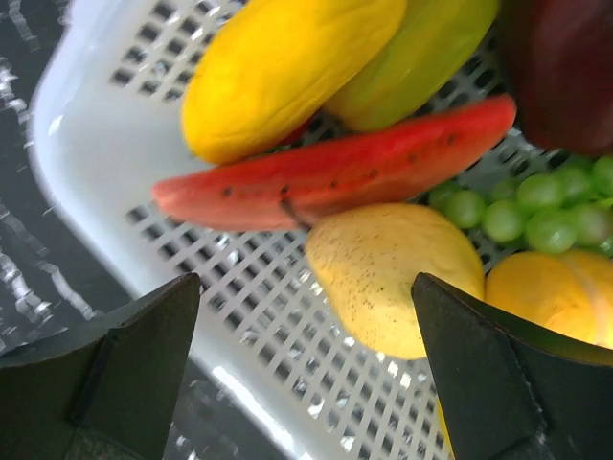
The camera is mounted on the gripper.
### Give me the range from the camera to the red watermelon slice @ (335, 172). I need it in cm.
15.9 cm

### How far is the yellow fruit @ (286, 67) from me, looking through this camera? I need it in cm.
13.1 cm

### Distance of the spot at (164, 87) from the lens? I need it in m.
0.161 m

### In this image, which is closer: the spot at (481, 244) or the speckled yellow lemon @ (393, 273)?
the speckled yellow lemon @ (393, 273)

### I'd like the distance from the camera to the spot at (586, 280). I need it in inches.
5.8 in

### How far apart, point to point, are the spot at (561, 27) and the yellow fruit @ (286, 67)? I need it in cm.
9.3 cm

